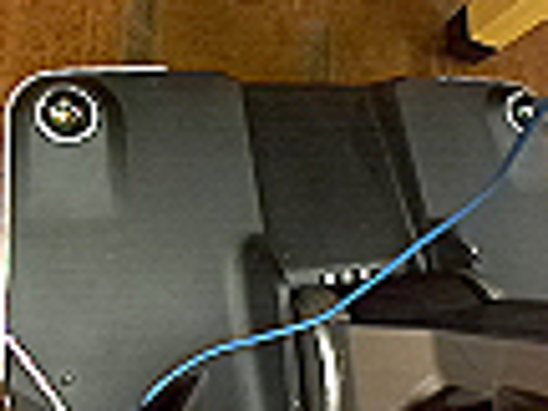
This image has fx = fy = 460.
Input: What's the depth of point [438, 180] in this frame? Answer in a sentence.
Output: From the lens, point [438, 180] is about 527 mm away.
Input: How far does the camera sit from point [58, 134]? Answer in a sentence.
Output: The distance from the camera to point [58, 134] is 410 mm.
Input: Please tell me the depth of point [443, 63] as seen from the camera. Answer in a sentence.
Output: The estimated depth of point [443, 63] from the camera is 938 mm.
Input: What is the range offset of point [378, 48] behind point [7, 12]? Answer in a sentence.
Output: How much farther point [378, 48] is than point [7, 12] from the camera: 205 mm.
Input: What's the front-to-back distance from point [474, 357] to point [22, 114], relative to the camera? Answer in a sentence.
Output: The camera's distance to point [22, 114] is greater than its distance to point [474, 357] by 161 mm.
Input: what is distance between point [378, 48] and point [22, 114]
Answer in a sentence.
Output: The straight-line distance between point [378, 48] and point [22, 114] is 684 mm.
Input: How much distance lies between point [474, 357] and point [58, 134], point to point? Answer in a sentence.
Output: The distance separating point [474, 357] and point [58, 134] is roughly 371 mm.
